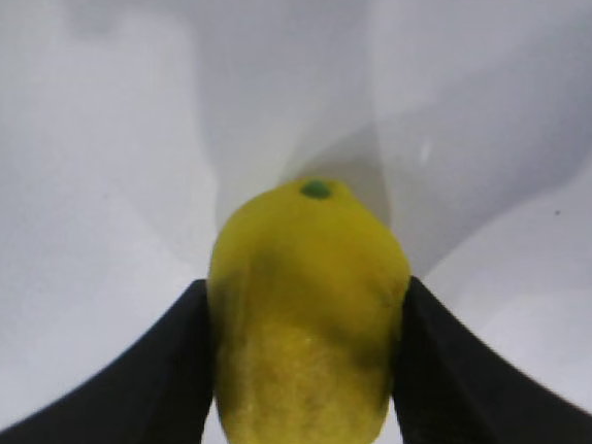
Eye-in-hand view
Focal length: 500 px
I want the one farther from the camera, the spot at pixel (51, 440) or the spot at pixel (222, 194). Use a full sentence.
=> Of the spot at pixel (51, 440) and the spot at pixel (222, 194), the more remote from the camera is the spot at pixel (222, 194).
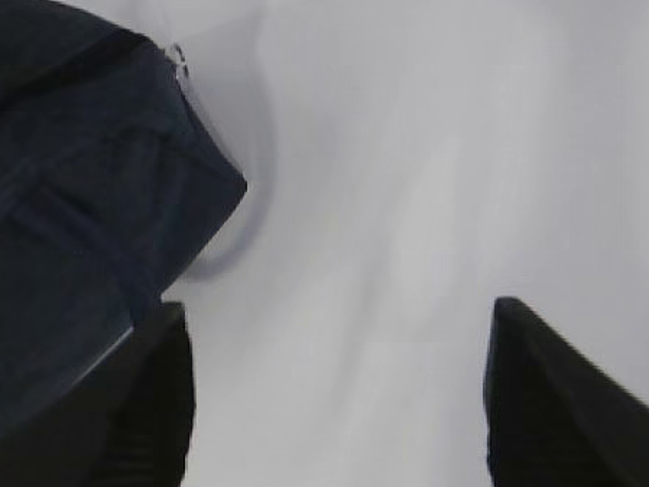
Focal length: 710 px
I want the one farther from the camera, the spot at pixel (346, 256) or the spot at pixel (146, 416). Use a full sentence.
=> Of the spot at pixel (346, 256) and the spot at pixel (146, 416), the more remote from the camera is the spot at pixel (346, 256).
